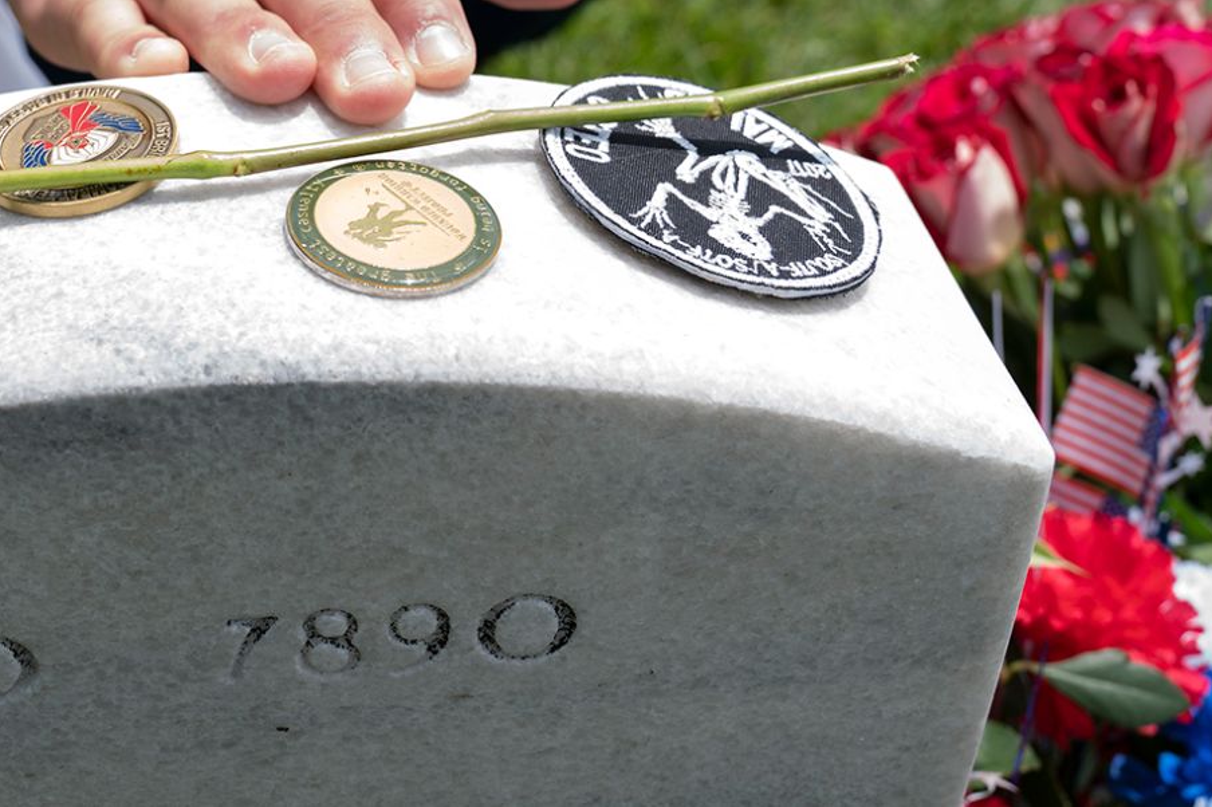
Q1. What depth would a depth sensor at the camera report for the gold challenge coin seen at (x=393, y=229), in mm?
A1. 477 mm

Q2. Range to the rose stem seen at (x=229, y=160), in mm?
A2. 477 mm

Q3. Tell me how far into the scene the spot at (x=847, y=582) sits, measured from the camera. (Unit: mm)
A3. 484 mm

